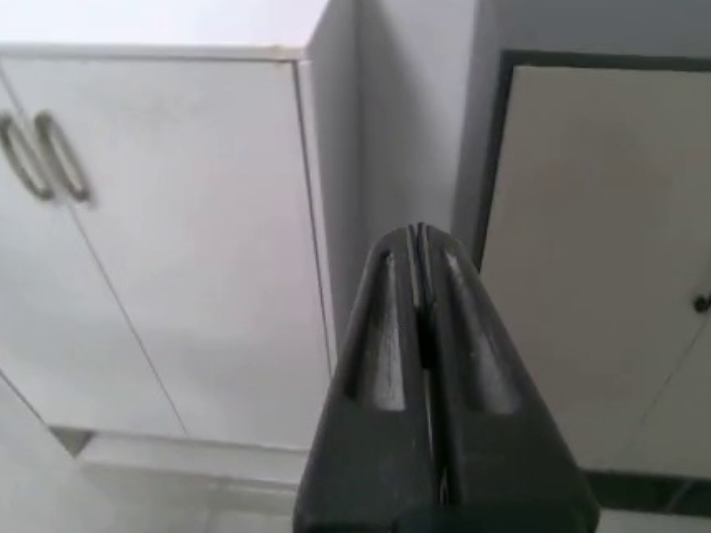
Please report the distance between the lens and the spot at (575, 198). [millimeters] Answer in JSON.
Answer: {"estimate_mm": 579}
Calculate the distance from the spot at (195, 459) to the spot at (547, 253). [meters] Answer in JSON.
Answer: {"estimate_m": 0.783}
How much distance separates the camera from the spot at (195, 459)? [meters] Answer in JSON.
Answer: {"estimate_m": 1.057}
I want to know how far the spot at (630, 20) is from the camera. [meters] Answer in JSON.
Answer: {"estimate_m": 0.526}
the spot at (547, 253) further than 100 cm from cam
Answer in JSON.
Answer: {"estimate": false}
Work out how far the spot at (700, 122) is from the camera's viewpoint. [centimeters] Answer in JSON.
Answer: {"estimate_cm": 50.6}
